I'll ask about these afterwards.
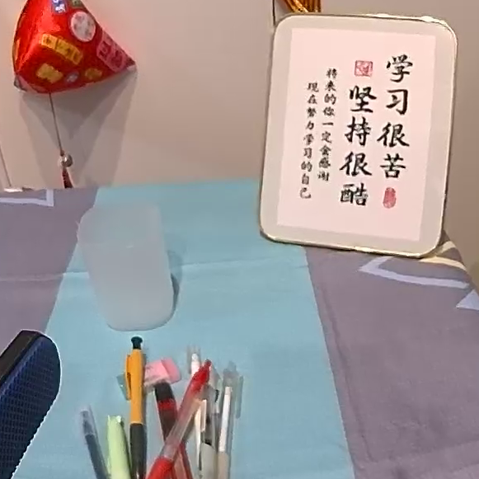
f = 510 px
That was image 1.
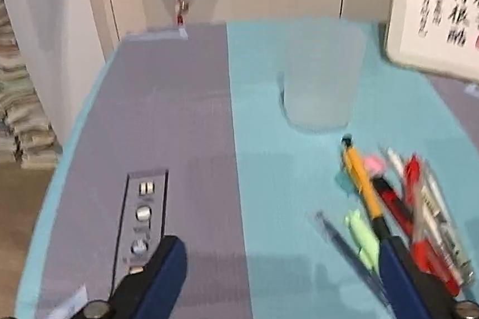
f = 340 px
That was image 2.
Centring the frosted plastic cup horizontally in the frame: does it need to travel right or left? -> left
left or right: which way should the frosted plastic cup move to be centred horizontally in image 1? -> right
